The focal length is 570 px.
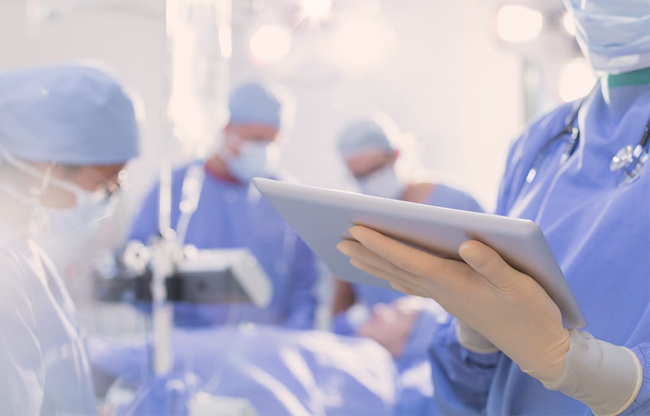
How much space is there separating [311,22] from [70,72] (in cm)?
276

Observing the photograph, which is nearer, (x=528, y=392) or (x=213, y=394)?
(x=528, y=392)

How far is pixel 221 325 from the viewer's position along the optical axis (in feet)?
7.47

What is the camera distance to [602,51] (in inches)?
35.5

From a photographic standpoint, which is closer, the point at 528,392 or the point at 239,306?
the point at 528,392

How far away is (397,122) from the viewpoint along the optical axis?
4.39 meters

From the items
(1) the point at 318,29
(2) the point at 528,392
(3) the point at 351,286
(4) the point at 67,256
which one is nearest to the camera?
(2) the point at 528,392

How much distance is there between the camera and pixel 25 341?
0.87 meters

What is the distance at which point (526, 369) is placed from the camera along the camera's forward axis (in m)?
0.75

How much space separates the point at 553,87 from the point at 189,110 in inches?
94.3

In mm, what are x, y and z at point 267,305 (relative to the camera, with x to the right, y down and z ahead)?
(-251, 423, 2465)

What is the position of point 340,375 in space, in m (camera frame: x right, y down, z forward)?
(0.05, 0.52, 1.77)

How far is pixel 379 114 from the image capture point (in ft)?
13.8

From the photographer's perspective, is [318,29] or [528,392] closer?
[528,392]

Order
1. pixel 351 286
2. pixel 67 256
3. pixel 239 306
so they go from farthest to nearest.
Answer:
pixel 351 286
pixel 239 306
pixel 67 256

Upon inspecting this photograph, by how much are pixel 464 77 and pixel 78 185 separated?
3654 mm

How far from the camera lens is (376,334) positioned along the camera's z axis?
2.12 m

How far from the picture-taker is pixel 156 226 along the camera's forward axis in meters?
2.38

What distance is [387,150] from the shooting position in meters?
2.77

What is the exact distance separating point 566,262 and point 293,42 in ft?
10.8

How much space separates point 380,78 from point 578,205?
11.8 ft

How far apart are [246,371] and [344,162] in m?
1.48

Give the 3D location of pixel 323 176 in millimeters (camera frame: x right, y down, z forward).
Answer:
(-12, -245, 4484)
